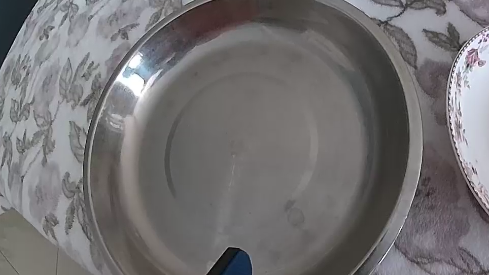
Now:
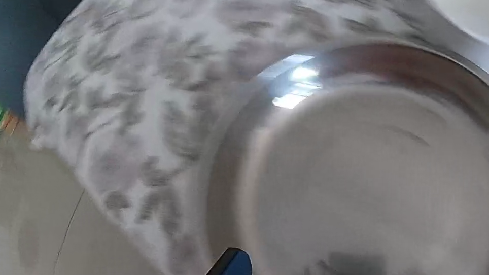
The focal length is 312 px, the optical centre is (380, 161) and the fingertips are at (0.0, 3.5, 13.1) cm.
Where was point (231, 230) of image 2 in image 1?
[122, 213]
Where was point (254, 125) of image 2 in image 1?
[122, 115]
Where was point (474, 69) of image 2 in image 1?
out of view
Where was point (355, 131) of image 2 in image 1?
[205, 88]
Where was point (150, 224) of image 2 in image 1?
[73, 231]
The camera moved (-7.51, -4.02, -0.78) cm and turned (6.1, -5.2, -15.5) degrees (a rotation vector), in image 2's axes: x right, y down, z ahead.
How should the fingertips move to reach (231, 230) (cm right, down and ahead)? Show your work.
Same point in image 1: (122, 213)
Lens distortion: too large to triangulate
Depth by eye ≈ 18.7 cm
Right of the camera ≈ -9.9 cm
Down from the camera ≈ 4.5 cm
Offset = (right, down, depth) - fingertips = (-9.9, 4.5, 18.7) - (0.0, 3.5, 13.1) = (-9.9, 1.0, 5.6) cm
If I closed now, would that point be between the fingertips? no
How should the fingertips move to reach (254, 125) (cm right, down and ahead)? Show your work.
Same point in image 1: (122, 115)
Lens distortion: too large to triangulate
Depth by eye ≈ 21.5 cm
Right of the camera ≈ -9.2 cm
Down from the camera ≈ -2.7 cm
Offset = (right, down, depth) - fingertips = (-9.2, -2.7, 21.5) - (0.0, 3.5, 13.1) = (-9.2, -6.2, 8.4) cm
If I closed now, would that point be between the fingertips? no
